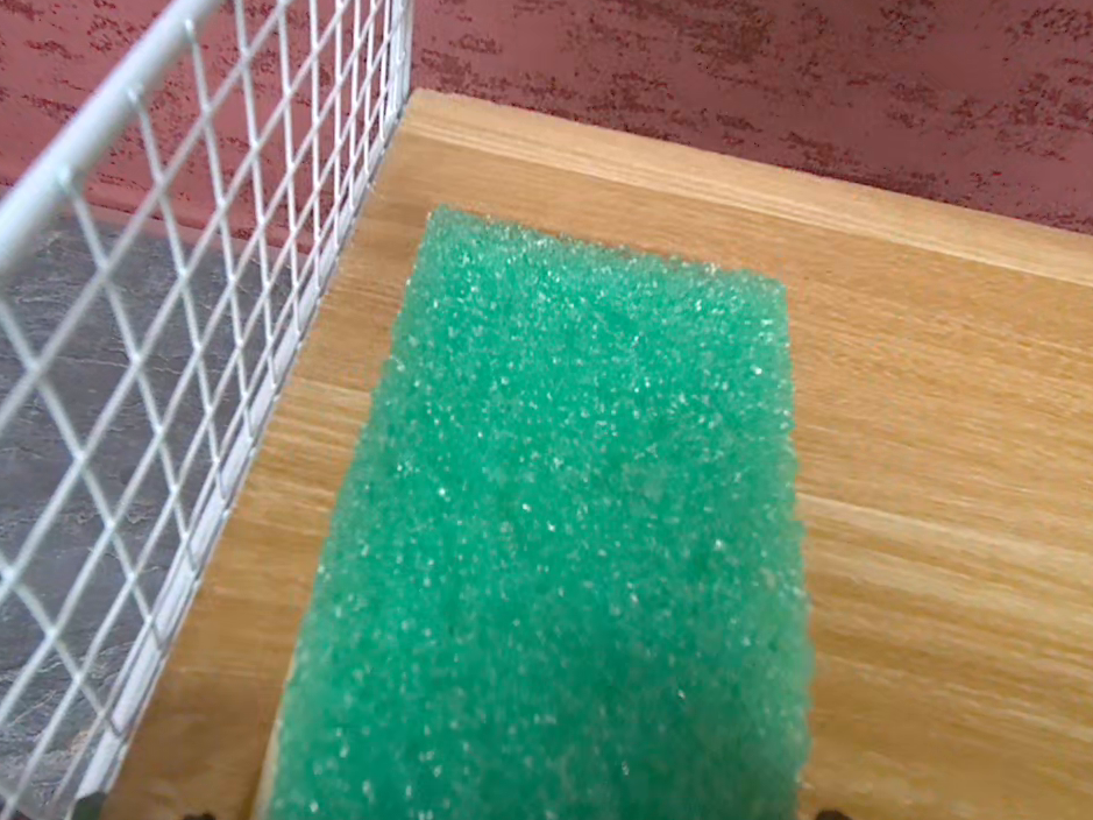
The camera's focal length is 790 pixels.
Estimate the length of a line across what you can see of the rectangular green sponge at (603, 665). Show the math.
Actual size ≈ 6.4 cm
Edge pixels: (311, 602), (805, 709)
Size in pixels = sqrt((805 - 311)^2 + (709 - 602)^2) = 505 px
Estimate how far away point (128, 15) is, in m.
0.421
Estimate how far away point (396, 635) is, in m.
0.099
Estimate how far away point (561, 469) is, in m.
0.117
